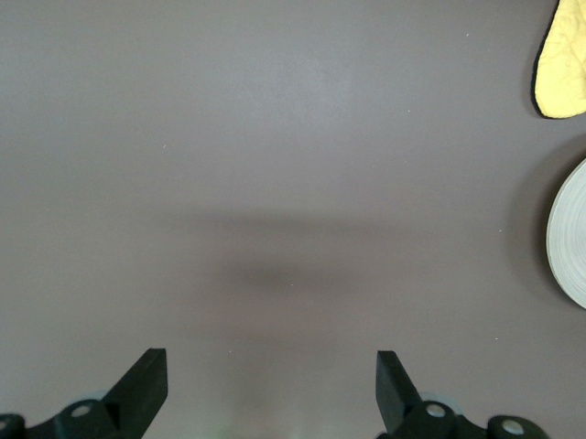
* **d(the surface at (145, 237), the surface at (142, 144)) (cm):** 14.7
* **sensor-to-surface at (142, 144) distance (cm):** 53.7
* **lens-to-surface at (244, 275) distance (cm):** 58.2
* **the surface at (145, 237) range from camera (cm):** 57.0
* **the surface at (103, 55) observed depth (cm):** 51.0
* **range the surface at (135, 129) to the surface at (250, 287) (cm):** 30.4
